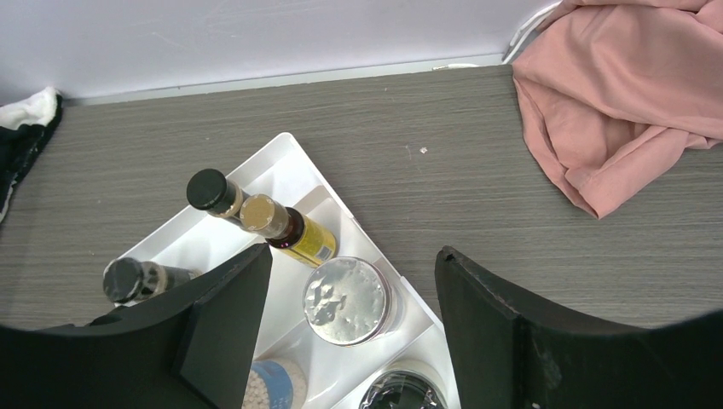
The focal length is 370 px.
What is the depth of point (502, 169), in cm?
39.7
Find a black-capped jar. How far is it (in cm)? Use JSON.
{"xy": [216, 196], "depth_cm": 33.7}
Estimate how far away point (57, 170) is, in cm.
52.8
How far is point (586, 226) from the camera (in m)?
0.364
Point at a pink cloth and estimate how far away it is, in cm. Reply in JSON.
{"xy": [618, 70], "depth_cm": 32.8}
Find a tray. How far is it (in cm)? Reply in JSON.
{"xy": [197, 240], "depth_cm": 44.5}
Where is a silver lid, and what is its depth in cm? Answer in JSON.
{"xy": [347, 290], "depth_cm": 24.0}
